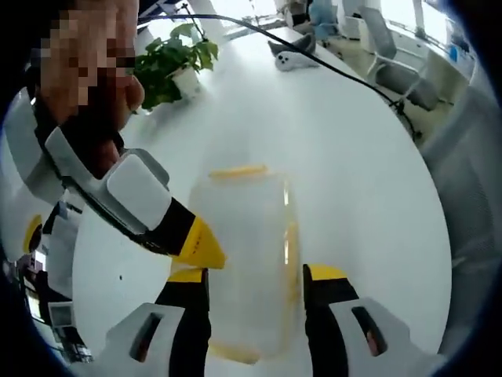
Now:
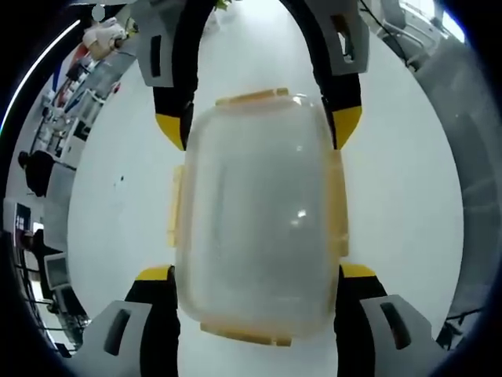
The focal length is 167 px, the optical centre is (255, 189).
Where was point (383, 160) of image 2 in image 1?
hidden
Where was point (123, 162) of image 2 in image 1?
[120, 261]
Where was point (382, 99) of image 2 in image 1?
[376, 221]
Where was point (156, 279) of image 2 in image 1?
on the gripper
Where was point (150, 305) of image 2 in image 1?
on the gripper
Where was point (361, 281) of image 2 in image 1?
on the gripper
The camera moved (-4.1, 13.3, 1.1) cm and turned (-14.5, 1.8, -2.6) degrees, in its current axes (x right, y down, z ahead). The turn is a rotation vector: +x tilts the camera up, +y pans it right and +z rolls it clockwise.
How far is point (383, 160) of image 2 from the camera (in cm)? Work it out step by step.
Match in image 1: hidden, so can't triangulate
Depth ≈ 14.5 cm
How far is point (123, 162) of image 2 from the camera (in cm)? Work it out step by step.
Match in image 1: (120, 261)
Lens distortion: too large to triangulate
Depth ≈ 26.2 cm
